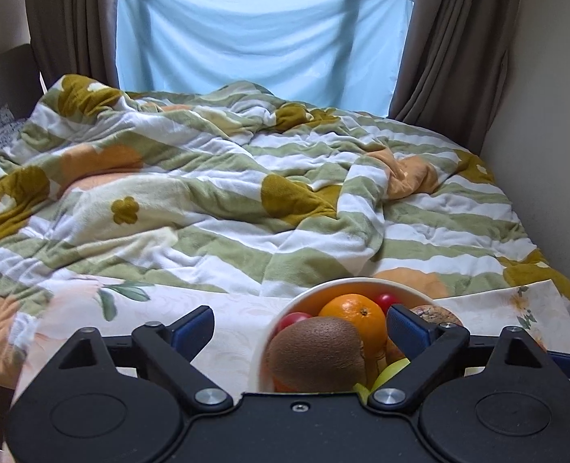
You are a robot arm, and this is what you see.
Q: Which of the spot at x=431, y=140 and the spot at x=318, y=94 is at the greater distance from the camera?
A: The spot at x=318, y=94.
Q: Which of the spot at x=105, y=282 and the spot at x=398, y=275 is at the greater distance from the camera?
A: The spot at x=398, y=275.
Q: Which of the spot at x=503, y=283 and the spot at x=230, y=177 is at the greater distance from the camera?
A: The spot at x=230, y=177.
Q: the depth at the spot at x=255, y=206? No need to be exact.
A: ~63 centimeters.
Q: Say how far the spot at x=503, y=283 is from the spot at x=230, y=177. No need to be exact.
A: ~61 centimeters.
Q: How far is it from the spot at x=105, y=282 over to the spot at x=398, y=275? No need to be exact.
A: ~46 centimeters.
